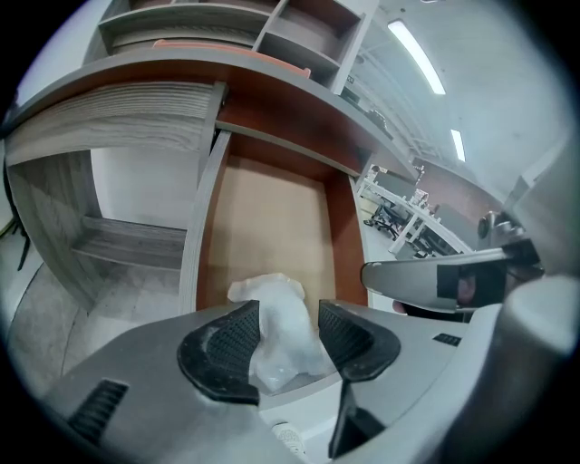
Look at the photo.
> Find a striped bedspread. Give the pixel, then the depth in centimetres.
I don't see any striped bedspread in this image.
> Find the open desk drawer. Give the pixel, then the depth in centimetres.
272,217, 17.7 cm
